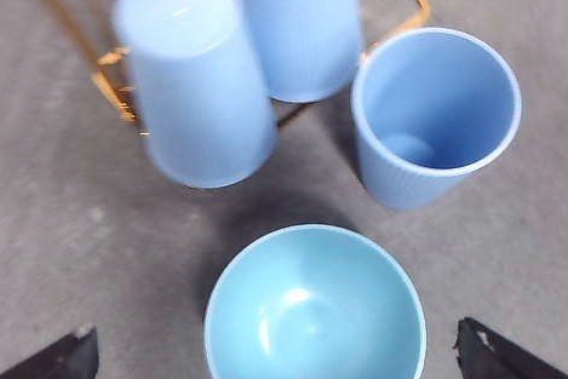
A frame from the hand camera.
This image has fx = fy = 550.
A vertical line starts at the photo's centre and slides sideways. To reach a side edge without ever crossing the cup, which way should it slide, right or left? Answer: right
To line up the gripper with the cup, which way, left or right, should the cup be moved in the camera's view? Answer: right
